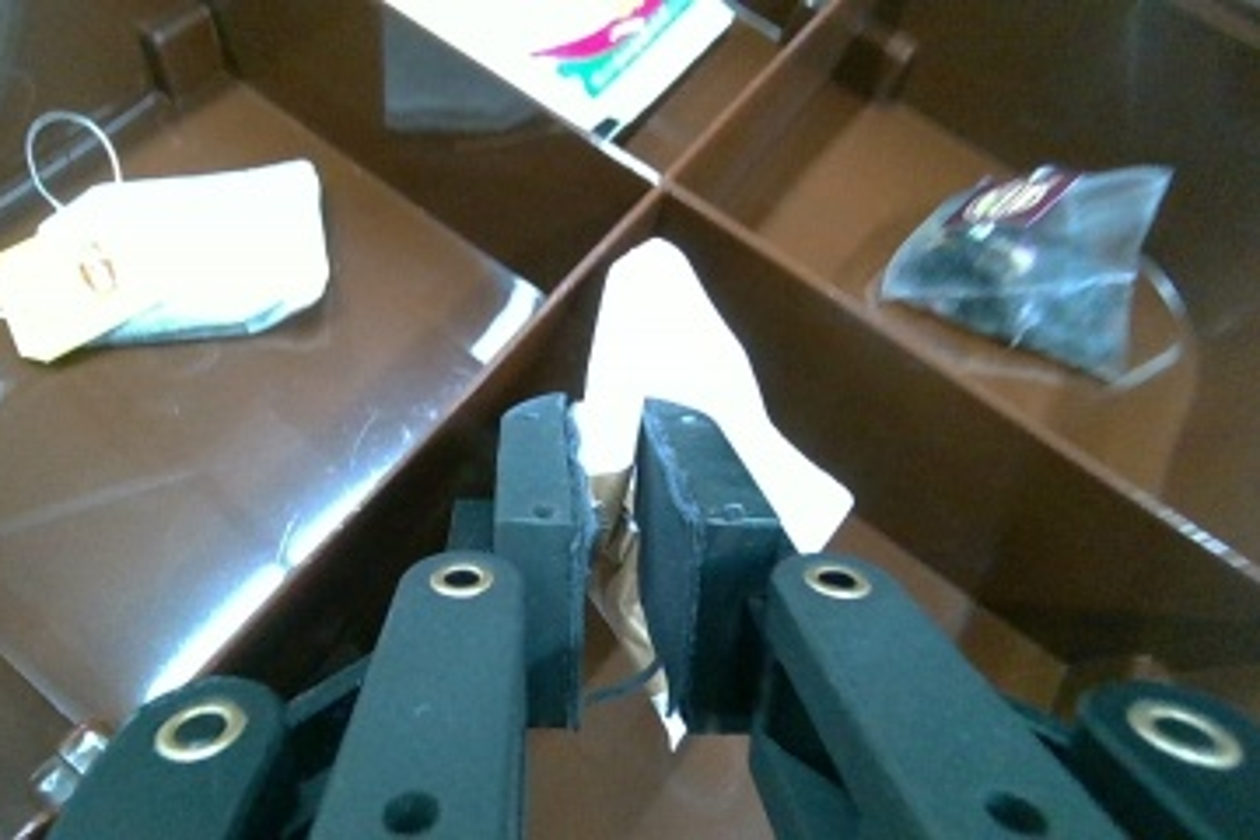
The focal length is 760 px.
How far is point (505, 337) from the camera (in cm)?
16.8
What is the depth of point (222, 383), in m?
0.154
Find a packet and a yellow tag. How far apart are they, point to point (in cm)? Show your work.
Packet: pixel (1016, 264), depth ≈ 17.1 cm
Yellow tag: pixel (68, 292), depth ≈ 15.1 cm
Gap in the image plane ≈ 20.3 cm
Depth gap = 17.1 - 15.1 = 2.0 cm
Straight-line distance = sqrt(gap in the image plane^2 + depth gap^2) = sqrt(20.3^2 + 2.0^2) = 20.4 cm
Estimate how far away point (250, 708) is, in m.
0.058
